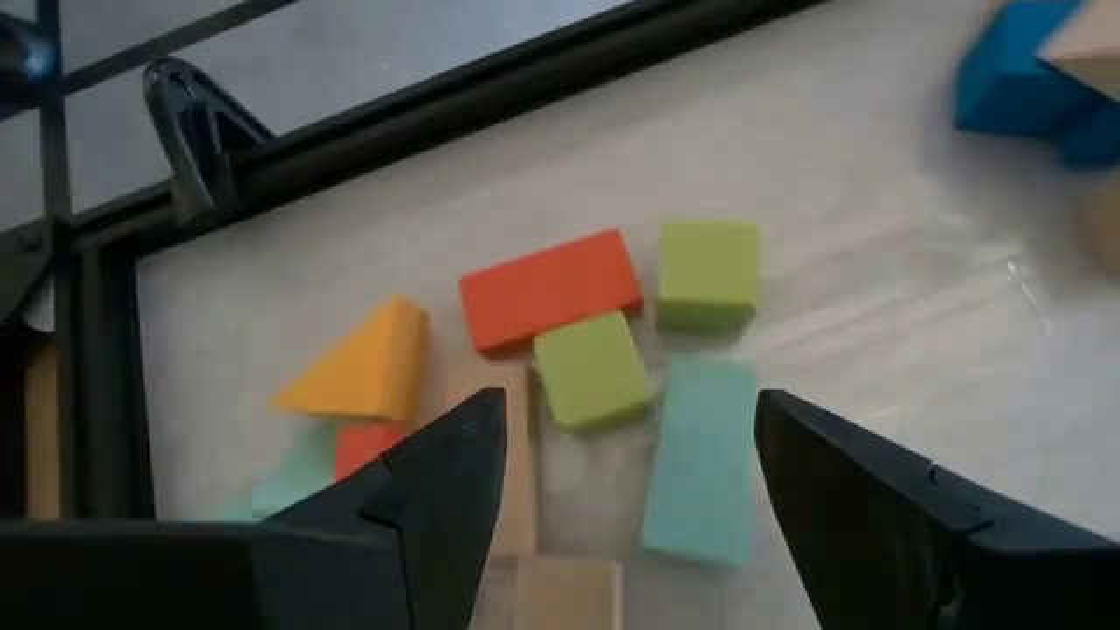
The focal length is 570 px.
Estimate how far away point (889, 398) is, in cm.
18.7
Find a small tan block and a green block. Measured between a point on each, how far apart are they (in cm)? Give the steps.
Small tan block: pixel (569, 587), depth ≈ 16.9 cm
Green block: pixel (592, 373), depth ≈ 17.9 cm
Difference in the image plane ≈ 6.4 cm
Depth difference = 17.9 - 16.9 = 1.0 cm
Distance = √(difference in the image plane² + depth difference²) = √(6.4² + 1.0²) = 6.5 cm
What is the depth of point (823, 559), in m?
0.08
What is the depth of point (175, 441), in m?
0.22
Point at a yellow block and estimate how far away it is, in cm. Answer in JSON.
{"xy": [363, 384], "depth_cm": 18.9}
